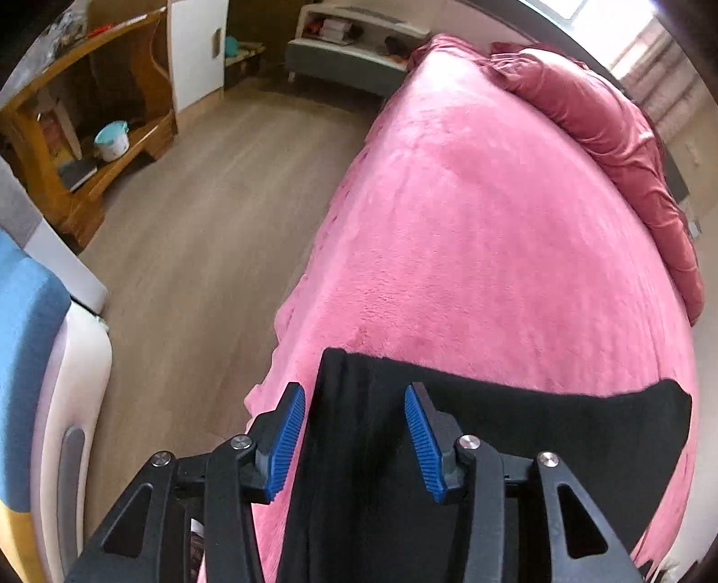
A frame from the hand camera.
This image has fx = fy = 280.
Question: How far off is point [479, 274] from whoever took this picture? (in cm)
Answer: 15.7

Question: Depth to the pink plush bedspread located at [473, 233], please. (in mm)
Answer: 171

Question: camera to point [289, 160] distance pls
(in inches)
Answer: 30.2

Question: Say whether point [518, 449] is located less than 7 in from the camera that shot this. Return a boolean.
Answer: True

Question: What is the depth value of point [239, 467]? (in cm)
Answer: 6.3

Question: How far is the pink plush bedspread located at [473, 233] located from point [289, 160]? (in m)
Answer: 0.752

